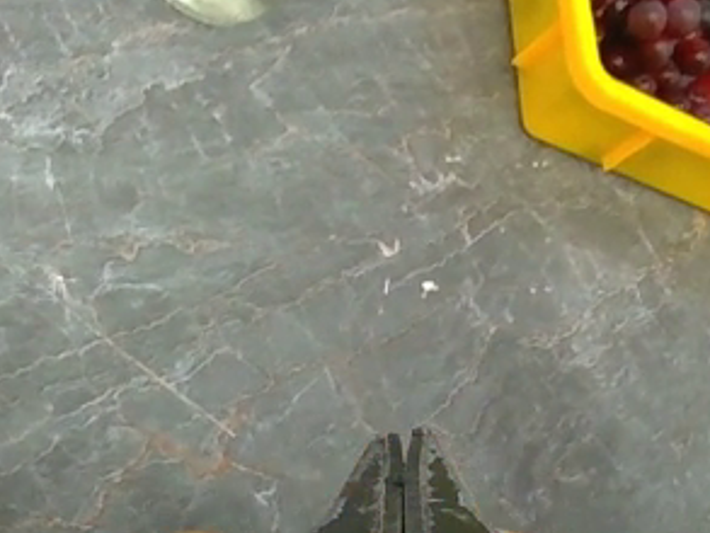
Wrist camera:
Query: How much distance separates the camera from the spot at (105,381) in centimeters? Round it.
Result: approximately 32 cm
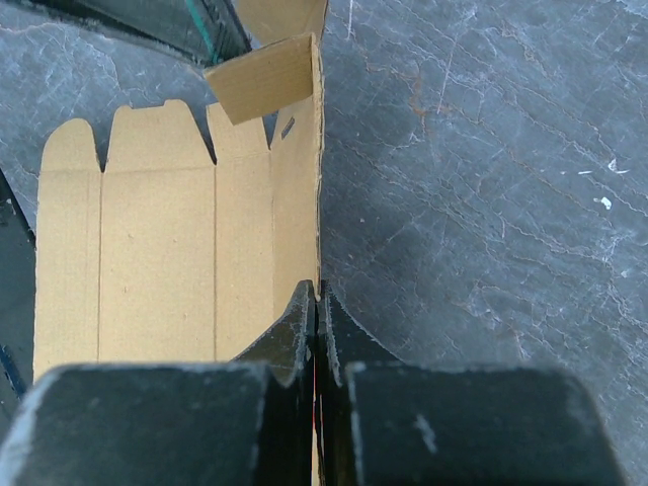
Query: How much distance separates the camera from the spot at (237,81) in centimeters? Round it.
Result: approximately 14 cm
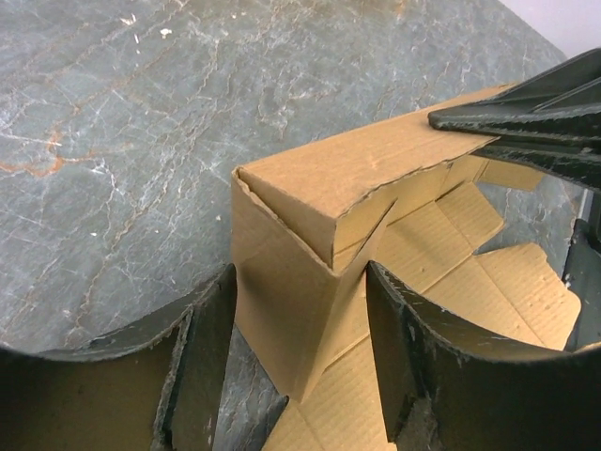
Query: How much distance separates the camera from the spot at (216,379) in centimeters? Round it.
Result: approximately 11 cm
